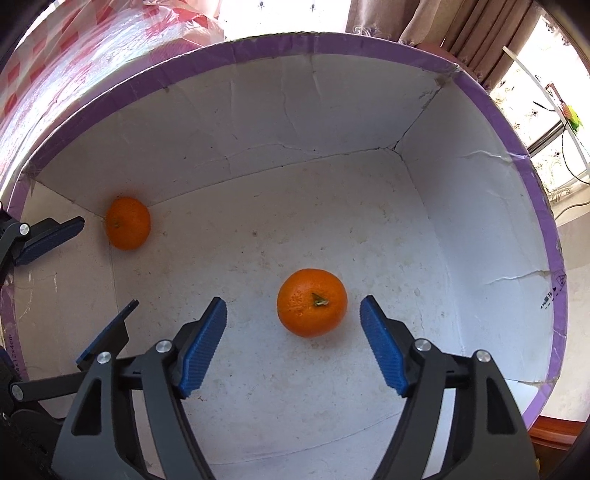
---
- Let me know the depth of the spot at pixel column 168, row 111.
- 9.8 cm
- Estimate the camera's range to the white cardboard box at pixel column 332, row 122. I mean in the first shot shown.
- 15.0 cm
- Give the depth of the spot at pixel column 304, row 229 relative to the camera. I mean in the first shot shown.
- 17.3 cm
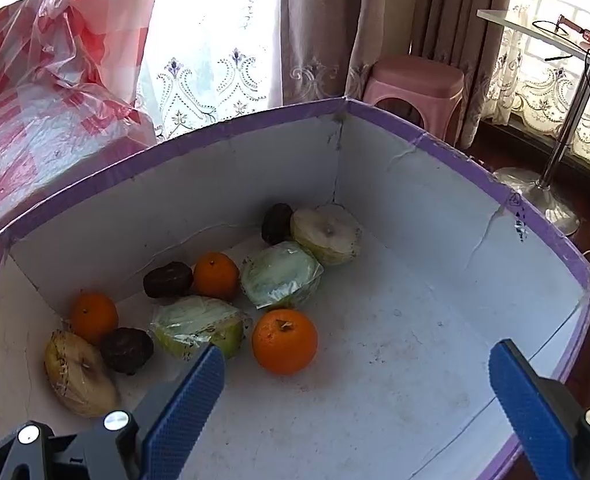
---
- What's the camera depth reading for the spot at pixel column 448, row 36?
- 113.6 cm
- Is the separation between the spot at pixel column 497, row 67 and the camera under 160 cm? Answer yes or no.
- yes
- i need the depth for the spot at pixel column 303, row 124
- 27.9 cm
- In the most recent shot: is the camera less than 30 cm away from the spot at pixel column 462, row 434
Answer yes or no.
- yes
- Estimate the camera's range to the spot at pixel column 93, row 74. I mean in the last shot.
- 34.1 cm
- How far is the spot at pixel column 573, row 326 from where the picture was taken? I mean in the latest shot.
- 14.2 cm
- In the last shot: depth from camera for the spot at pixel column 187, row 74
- 99.9 cm
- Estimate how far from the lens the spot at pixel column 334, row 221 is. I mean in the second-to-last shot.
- 17.6 cm
